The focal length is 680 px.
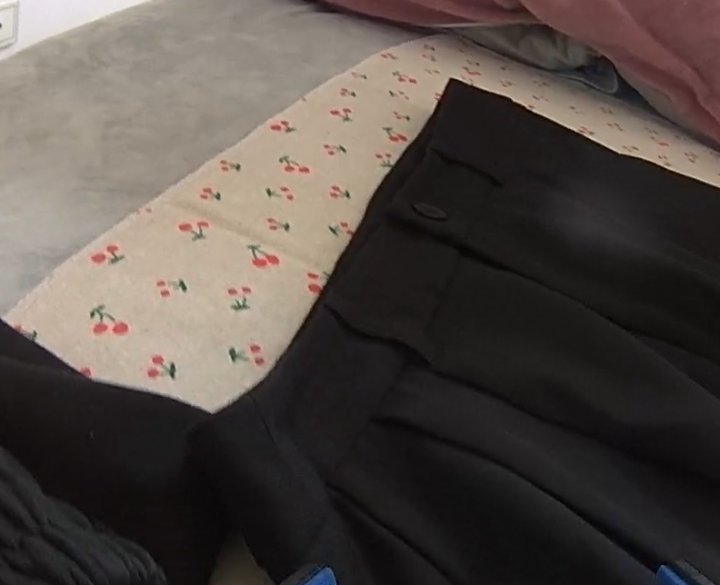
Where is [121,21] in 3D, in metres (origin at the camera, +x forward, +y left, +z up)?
(0.477, 0.190, 0.213)

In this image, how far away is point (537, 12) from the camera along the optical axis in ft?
1.650

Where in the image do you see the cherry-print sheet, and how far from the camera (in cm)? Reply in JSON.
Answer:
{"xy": [206, 254], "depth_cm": 29.1}

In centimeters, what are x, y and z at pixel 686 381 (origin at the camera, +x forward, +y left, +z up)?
(24.3, -12.7, -3.3)

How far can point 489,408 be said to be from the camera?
0.233 meters

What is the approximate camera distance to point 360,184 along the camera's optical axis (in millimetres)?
362

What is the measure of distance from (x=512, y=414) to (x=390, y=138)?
0.222 m

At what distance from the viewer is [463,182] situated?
344 mm

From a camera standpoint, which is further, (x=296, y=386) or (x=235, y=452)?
(x=296, y=386)

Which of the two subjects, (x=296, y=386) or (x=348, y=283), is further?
(x=348, y=283)

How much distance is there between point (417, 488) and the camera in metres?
0.207

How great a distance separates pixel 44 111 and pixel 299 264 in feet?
0.679

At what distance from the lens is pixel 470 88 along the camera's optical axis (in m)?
0.408

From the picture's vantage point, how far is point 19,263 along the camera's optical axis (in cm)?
27.0

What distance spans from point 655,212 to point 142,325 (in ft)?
0.919

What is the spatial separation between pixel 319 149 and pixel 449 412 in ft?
0.660

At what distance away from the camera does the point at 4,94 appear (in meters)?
0.379

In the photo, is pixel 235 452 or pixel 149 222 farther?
pixel 149 222
